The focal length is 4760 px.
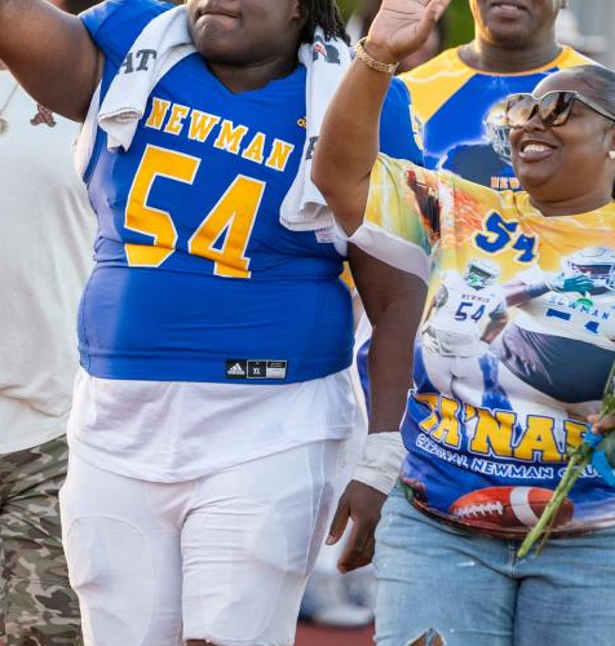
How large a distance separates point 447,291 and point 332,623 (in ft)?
39.5

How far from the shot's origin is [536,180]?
9141 millimetres

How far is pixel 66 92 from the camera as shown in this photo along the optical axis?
9.54 m

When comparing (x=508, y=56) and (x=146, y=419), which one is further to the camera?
(x=508, y=56)

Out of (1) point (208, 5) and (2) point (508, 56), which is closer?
(1) point (208, 5)

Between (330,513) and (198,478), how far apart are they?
49 centimetres

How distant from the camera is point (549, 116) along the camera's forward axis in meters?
9.16

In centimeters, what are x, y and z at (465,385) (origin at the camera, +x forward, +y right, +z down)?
(901, 30, 12)

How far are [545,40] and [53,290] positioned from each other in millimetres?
1403

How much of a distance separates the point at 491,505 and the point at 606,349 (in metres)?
0.37

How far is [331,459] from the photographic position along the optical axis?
9.79 metres

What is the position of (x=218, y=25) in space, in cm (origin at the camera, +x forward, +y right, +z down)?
(951, -18, -59)

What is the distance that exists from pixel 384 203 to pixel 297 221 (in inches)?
10.7

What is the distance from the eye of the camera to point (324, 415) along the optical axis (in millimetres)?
9717

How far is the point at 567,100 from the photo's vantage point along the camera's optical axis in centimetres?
917

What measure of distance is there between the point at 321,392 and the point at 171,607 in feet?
1.80

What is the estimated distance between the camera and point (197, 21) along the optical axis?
958cm

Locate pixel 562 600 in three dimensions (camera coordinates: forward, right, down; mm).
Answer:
(9013, 483, 525)

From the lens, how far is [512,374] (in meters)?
8.93

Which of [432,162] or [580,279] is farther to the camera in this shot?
[432,162]

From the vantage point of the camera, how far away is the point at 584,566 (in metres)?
9.01
